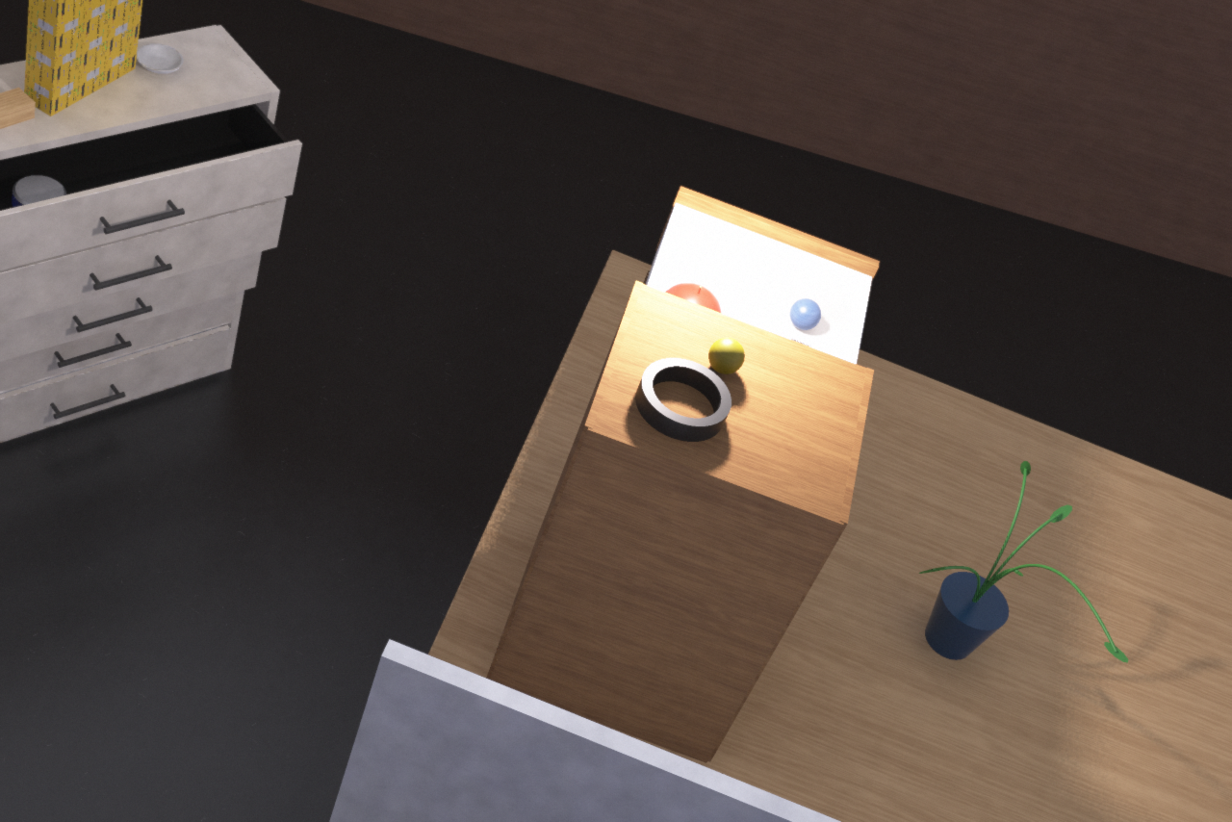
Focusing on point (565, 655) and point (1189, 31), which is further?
point (1189, 31)

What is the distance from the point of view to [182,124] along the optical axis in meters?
3.092

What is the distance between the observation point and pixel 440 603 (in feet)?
10.740

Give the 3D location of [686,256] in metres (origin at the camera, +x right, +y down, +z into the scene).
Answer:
(0.089, -0.194, 2.166)

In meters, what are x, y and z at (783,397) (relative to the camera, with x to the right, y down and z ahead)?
(0.184, -0.015, 1.885)

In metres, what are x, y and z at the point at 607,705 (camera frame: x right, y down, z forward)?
(-0.010, 0.350, 2.048)

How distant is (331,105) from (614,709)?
2.564m

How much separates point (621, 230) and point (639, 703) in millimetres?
2335

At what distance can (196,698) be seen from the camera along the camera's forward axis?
2982 mm

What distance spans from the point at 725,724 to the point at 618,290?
847mm

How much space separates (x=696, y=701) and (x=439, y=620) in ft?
4.302

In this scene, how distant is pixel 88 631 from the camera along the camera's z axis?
3.013m

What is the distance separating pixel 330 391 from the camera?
11.740 feet

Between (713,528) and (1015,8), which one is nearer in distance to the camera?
(713,528)

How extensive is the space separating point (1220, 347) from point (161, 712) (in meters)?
2.998

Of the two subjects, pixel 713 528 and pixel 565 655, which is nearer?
pixel 713 528

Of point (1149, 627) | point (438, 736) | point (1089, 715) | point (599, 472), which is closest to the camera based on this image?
point (438, 736)

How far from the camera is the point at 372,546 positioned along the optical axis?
3.325 metres

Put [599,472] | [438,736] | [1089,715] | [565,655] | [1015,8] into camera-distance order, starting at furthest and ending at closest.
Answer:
1. [1015,8]
2. [1089,715]
3. [565,655]
4. [599,472]
5. [438,736]

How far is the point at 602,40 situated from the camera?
4.529 m

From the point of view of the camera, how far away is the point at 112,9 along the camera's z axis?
2.830 meters

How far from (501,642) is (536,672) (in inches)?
2.25

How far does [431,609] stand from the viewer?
128.27 inches
